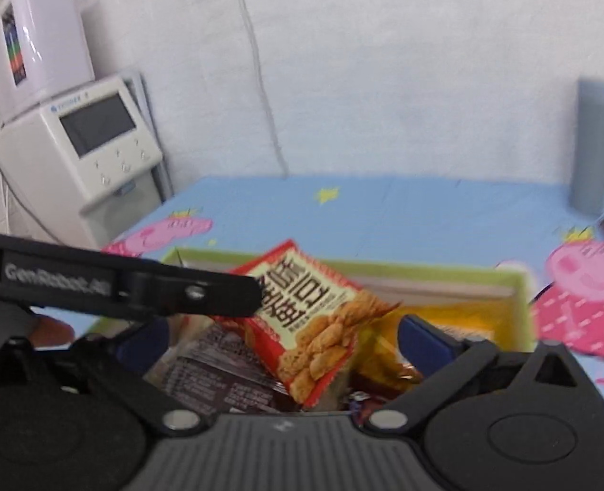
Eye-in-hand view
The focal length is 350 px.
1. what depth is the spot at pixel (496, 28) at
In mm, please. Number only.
384
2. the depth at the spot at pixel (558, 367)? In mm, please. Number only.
69
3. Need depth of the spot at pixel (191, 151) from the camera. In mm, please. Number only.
727
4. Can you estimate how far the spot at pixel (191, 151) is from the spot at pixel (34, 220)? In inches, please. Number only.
18.7
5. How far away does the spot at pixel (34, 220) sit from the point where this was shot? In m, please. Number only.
0.727
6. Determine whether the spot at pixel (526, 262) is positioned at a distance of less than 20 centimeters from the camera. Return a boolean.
False
